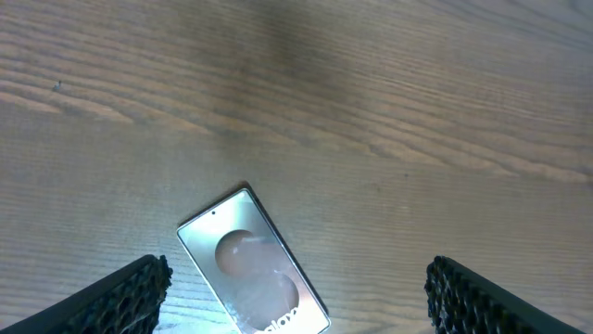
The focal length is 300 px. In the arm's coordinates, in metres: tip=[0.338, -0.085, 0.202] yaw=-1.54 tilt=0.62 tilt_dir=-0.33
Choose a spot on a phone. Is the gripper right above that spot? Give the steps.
Phone: pixel (232, 240)
Going straight down, the gripper lands at: (247, 225)
Error right in the image ≈ -0.013 m
Error up in the image ≈ -0.014 m
Image right, in the arm's axes = (cos(yaw), sin(yaw)) = (cos(-1.54), sin(-1.54)) = (0.031, -1.000)
Image up, in the arm's axes = (-sin(yaw), cos(yaw)) = (1.000, 0.031)
Move = error right * image right + error up * image up = -0.013 * (0.031, -1.000) + (-0.014) * (1.000, 0.031) = (-0.014, 0.013) m
Target = tip + move = (0.338, -0.085) + (-0.014, 0.013) = (0.324, -0.072) m
Length of the move = sqrt((-0.014)^2 + 0.013^2) = 0.019 m
Lined up (within 0.02 m)? 0.019 < 0.02, so yes
